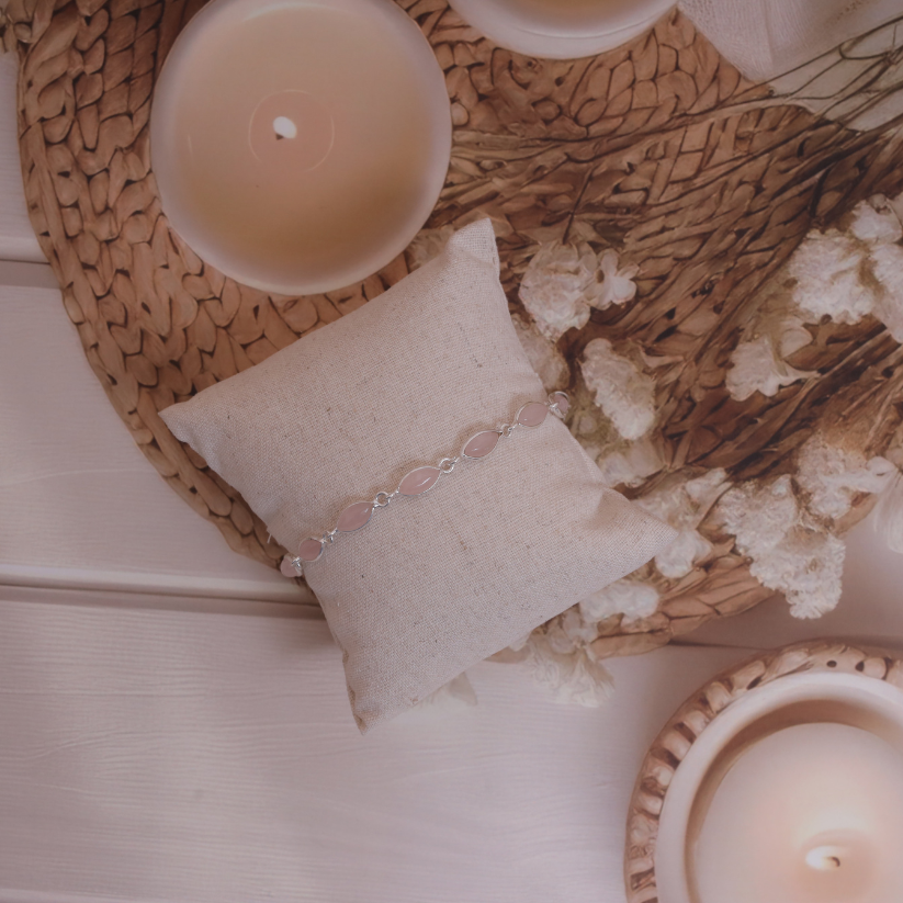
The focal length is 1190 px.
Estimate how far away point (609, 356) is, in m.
0.265
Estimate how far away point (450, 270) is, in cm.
25.0
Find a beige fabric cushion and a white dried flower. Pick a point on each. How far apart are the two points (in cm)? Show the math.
Beige fabric cushion: at (407, 422), depth ≈ 24.6 cm
White dried flower: at (785, 546), depth ≈ 26.5 cm
Gap across the image ≈ 8.8 cm
Depth gap = 26.5 - 24.6 = 1.9 cm
Straight-line distance = sqrt(gap across the image^2 + depth gap^2) = sqrt(8.8^2 + 1.9^2) = 9.0 cm
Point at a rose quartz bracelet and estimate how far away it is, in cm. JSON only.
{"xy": [420, 482], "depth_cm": 24.3}
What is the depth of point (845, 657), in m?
0.271
